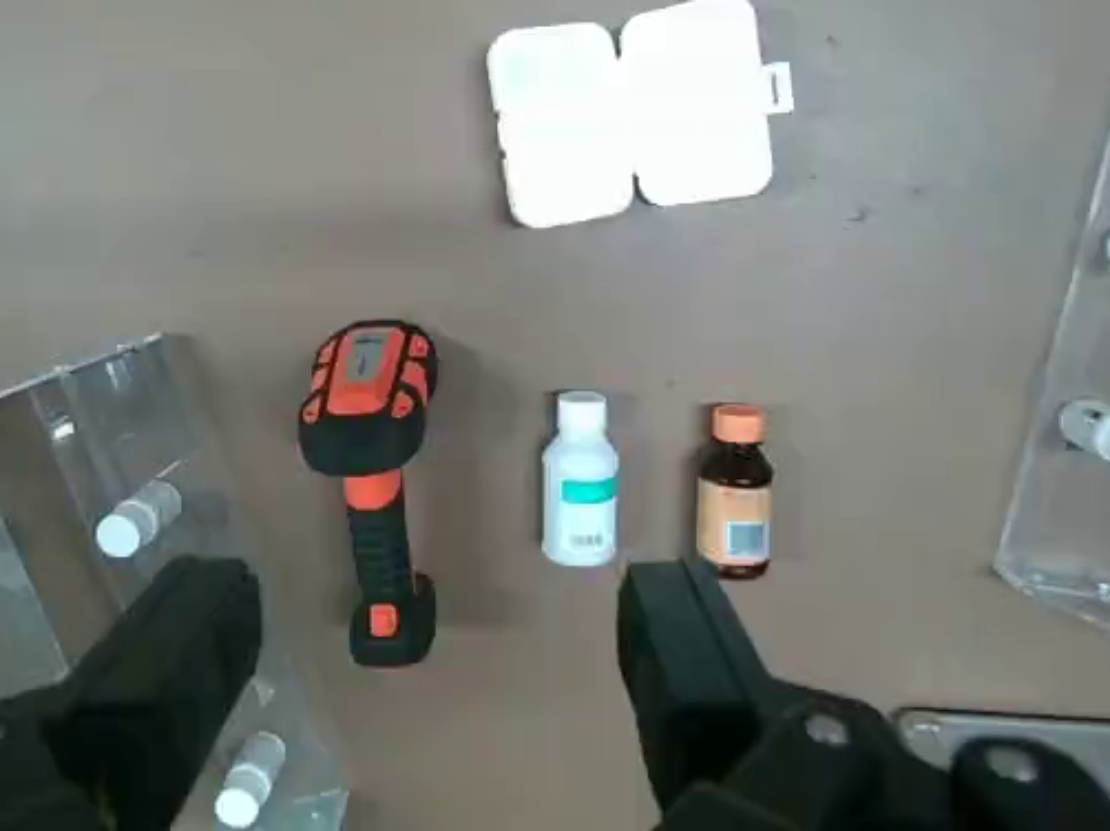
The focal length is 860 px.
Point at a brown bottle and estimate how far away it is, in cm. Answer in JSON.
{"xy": [732, 493], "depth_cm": 49.8}
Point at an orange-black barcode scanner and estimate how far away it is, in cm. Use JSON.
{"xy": [379, 367], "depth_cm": 48.2}
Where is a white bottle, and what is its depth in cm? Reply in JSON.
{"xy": [580, 460], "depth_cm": 50.3}
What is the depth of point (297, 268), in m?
0.534
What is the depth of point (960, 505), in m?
0.531
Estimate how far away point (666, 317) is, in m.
0.523
